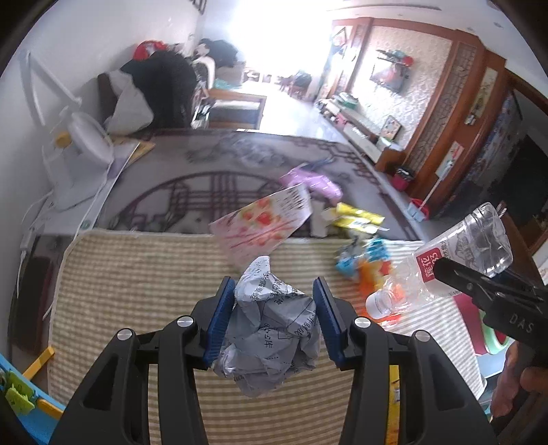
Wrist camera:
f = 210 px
To fit around the pink strawberry snack box at 264,222, the fingers should spread 7 cm.
Between the pink bag at 315,181 and the pink strawberry snack box at 264,222, the greater distance from the camera belongs to the pink bag.
Between the checked mat at 137,291 and the yellow packet at 360,222, the one lying at greater depth is the yellow packet.
The segment joining the pink bag at 315,181 and the pink strawberry snack box at 264,222 has a length of 17 cm.
